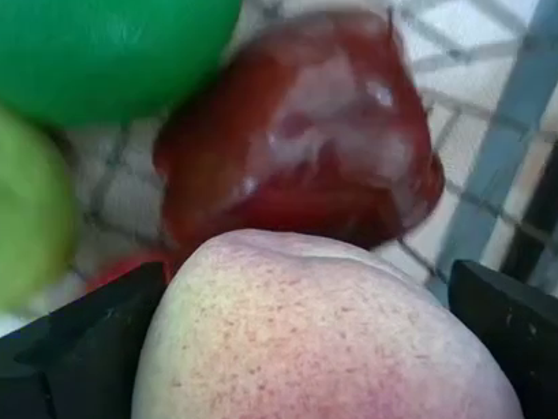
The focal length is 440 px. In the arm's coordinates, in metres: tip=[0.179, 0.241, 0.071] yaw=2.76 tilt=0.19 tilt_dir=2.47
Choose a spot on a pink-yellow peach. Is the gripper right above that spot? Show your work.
Pink-yellow peach: at (322, 352)
Going straight down, the gripper lands at: (289, 246)
Error right in the image ≈ -0.008 m (as if seen from straight overhead; perspective puts the point's pixel right of the landing spot)
Error up in the image ≈ 0.013 m (as if seen from straight overhead; perspective puts the point's pixel below the landing spot)
Image right, in the arm's axes = (cos(yaw), sin(yaw)) = (cos(2.76), sin(2.76)) = (-0.928, 0.372)
Image up, in the arm's axes = (-sin(yaw), cos(yaw)) = (-0.372, -0.928)
Move = error right · image right + error up · image up = -0.008 · (-0.928, 0.372) + 0.013 · (-0.372, -0.928) = (0.003, -0.015) m
New position = tip + move = (0.179, 0.241) + (0.003, -0.015) = (0.182, 0.226) m
Distance to move = √(0.003² + (-0.015)²) = 0.015 m
Lined up (within 0.02 m)? 0.015 < 0.02, so yes
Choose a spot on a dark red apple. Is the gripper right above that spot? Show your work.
Dark red apple: at (300, 134)
Going straight down, the gripper lands at: (289, 246)
Error right in the image ≈ 0.002 m
Error up in the image ≈ 0.032 m
Image right, in the arm's axes = (cos(yaw), sin(yaw)) = (cos(2.76), sin(2.76)) = (-0.928, 0.372)
Image up, in the arm's axes = (-sin(yaw), cos(yaw)) = (-0.372, -0.928)
Move = error right · image right + error up · image up = 0.002 · (-0.928, 0.372) + 0.032 · (-0.372, -0.928) = (-0.014, -0.029) m
New position = tip + move = (0.179, 0.241) + (-0.014, -0.029) = (0.165, 0.212) m
Distance to move = √((-0.014)² + (-0.029)²) = 0.032 m
Lined up (within 0.02 m)? 0.032 ≥ 0.02, so no
